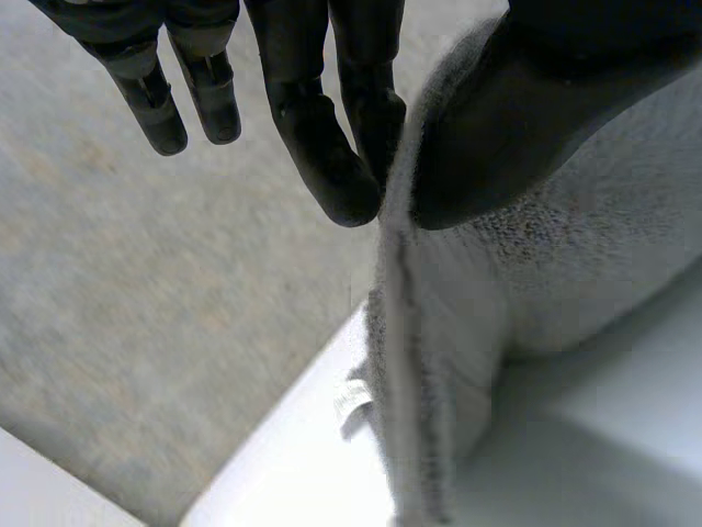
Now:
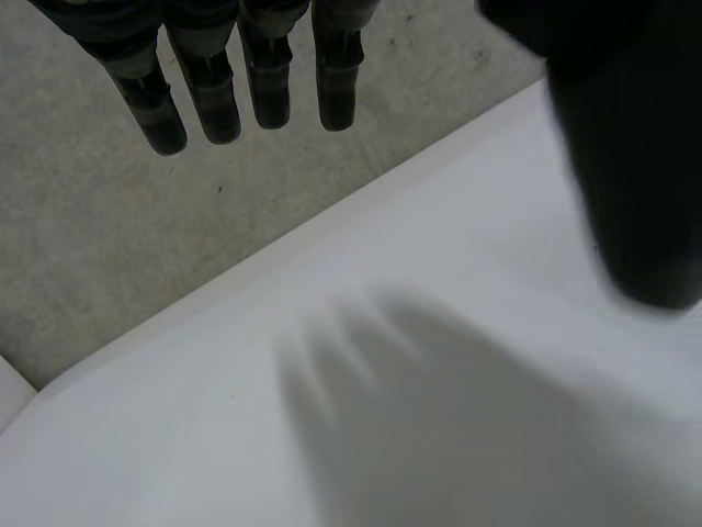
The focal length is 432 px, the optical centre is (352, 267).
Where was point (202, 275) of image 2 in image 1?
[292, 372]
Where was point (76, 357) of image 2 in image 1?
[195, 492]
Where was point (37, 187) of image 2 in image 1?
[128, 337]
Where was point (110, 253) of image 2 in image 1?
[204, 378]
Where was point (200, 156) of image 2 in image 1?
[261, 263]
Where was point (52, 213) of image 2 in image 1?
[145, 357]
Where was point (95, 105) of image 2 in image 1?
[163, 248]
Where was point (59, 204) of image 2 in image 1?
[150, 347]
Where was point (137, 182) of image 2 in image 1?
[214, 305]
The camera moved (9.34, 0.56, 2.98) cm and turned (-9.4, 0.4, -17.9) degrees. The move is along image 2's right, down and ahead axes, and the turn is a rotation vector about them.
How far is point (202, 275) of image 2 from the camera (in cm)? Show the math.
Match in image 1: (292, 372)
Lens distortion: small
Without the rotation = (292, 372) rotated by (9.4, -0.4, 17.9) degrees = (272, 277)
Shift in x = 272 - 202 = 70 px
Pixels from centre = 272 - 352 = -80 px
Depth = (focal length · move right - pixels from centre · move ahead) / shift = (432 · 9.34 - (-80) · 2.98) / 70 = (4034.88 - (-238.4)) / 70 = 4273.28 / 70 = 61.0 cm
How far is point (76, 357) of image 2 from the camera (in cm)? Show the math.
Match in image 1: (195, 492)
Lens distortion: small
Without the rotation = (195, 492) rotated by (9.4, -0.4, 17.9) degrees = (153, 355)
Shift in x = 153 - 76 = 77 px
Pixels from centre = 153 - 352 = -199 px
Depth = (focal length · move right - pixels from centre · move ahead) / shift = (432 · 9.34 - (-199) · 2.98) / 77 = (4034.88 - (-593.02)) / 77 = 4627.9 / 77 = 60.1 cm
